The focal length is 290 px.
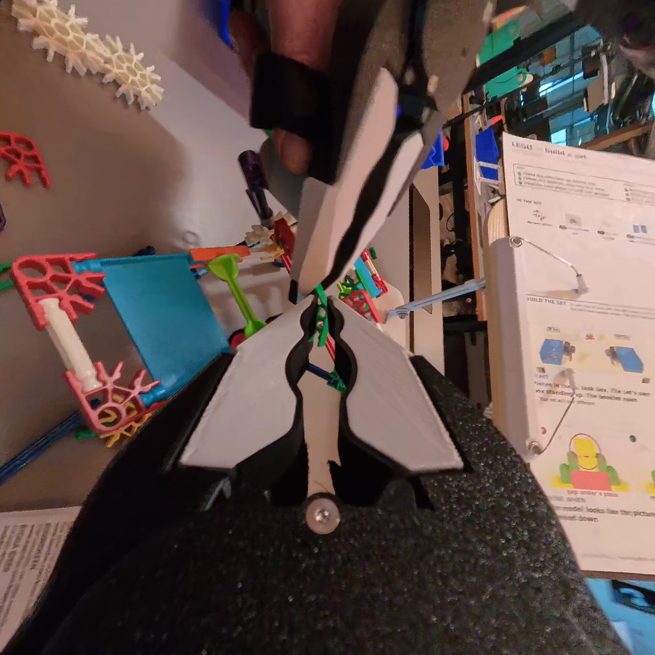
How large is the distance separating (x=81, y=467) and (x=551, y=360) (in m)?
0.369

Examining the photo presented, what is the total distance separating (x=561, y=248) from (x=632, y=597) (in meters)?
7.983

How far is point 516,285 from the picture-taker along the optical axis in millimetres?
271

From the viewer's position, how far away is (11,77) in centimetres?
14.6

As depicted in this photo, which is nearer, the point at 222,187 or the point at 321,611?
the point at 321,611

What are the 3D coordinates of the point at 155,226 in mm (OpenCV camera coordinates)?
(-115, -68, 194)

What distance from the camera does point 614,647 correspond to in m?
0.041

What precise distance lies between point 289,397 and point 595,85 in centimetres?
265.6

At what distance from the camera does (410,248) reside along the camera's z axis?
56.3 cm

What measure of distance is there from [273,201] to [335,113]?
19.4cm

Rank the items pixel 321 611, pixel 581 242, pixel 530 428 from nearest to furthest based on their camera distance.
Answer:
pixel 321 611, pixel 530 428, pixel 581 242

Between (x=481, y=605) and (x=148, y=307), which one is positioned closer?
(x=481, y=605)

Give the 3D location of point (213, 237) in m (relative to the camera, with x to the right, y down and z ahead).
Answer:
(-0.090, -0.071, 0.228)

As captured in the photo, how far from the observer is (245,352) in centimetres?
9.5

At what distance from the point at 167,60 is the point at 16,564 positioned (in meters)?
0.309

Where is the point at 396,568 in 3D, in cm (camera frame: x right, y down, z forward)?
(1.1, 3.7, 4.5)

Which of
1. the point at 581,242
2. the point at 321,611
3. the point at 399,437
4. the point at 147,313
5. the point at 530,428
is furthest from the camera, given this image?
the point at 581,242

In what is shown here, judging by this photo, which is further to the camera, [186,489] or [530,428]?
[530,428]

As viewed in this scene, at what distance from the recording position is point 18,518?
0.417 feet

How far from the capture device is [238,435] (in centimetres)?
6.9

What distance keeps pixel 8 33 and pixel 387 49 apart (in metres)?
0.198

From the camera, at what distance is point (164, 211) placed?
0.200 metres

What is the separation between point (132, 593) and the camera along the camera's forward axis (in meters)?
0.042
